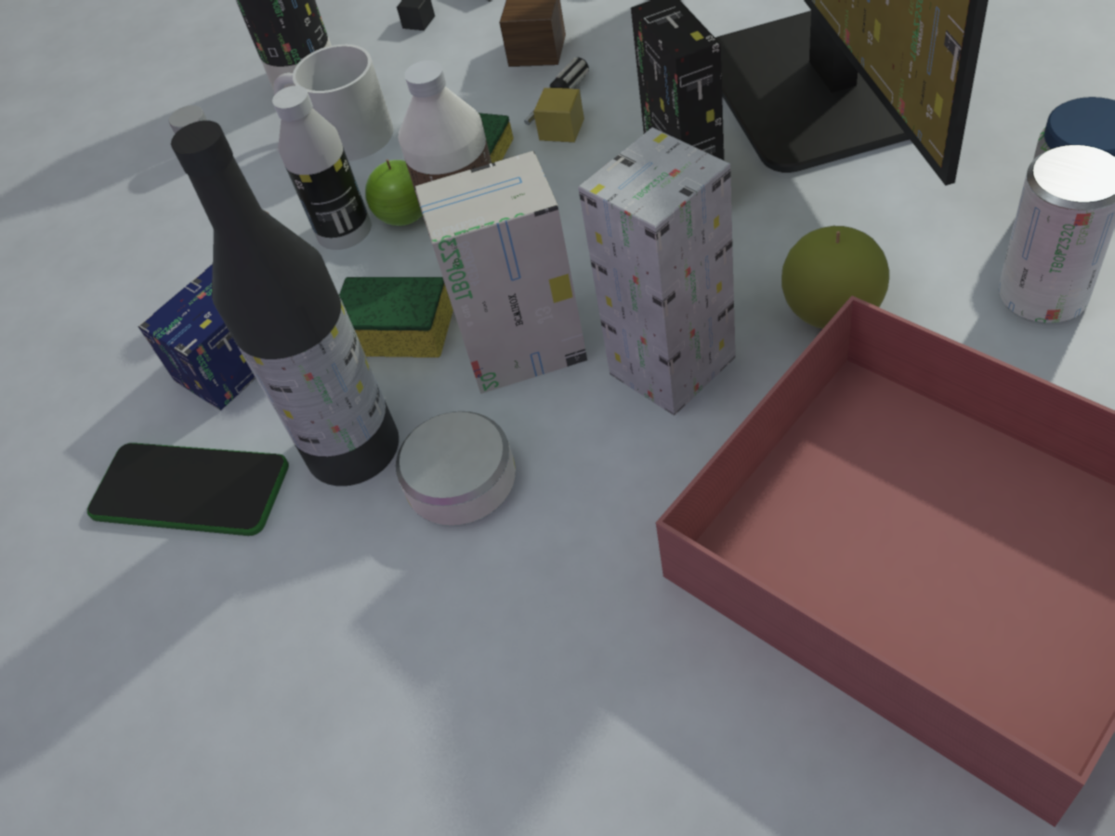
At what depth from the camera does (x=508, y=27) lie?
1094mm

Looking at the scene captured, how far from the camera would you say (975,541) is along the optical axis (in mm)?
716

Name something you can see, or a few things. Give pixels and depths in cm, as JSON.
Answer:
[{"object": "box", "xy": [678, 74], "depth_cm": 81.7}, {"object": "block", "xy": [415, 14], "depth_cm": 118.4}]

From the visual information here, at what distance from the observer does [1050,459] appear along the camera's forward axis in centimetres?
74.5

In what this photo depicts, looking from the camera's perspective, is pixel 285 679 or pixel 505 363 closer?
pixel 285 679

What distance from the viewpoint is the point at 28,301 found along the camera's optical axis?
101.5 centimetres

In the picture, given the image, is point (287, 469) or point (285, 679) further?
point (287, 469)

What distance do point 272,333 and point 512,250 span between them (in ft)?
0.582

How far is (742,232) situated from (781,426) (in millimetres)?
226

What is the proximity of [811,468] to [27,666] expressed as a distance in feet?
1.897

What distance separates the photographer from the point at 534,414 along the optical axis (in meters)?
0.841

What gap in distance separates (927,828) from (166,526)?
57.1 centimetres

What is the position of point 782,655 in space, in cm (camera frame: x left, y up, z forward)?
(-14.5, -15.2, 69.0)

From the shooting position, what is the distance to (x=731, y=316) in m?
0.805

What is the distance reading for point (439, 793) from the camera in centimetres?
66.8

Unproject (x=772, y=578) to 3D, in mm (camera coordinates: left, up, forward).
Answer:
(-144, -107, 721)

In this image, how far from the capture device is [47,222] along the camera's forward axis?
1.086 m
